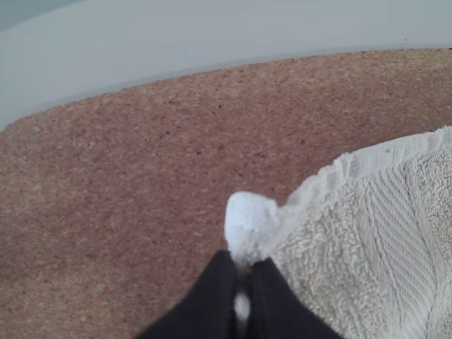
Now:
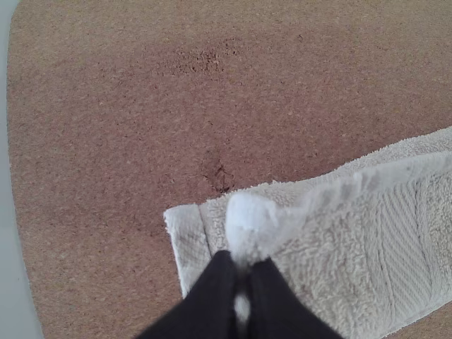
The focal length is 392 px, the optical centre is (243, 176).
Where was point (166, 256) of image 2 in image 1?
out of view
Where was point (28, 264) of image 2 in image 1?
out of view
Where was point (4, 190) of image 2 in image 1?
out of view
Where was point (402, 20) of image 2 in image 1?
out of view
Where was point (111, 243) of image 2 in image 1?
out of view
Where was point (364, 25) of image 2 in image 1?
out of view
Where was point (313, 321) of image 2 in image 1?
on the gripper
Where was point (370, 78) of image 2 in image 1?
out of view
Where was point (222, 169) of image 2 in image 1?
out of view
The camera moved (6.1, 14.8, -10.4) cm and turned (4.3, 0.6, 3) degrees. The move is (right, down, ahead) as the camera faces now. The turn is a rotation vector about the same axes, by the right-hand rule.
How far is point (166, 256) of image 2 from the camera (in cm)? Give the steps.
Same point in image 1: out of view, so can't triangulate
Estimated depth ≈ 19.1 cm
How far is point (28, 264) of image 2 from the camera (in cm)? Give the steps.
Same point in image 1: out of view, so can't triangulate
Estimated depth ≈ 18.0 cm
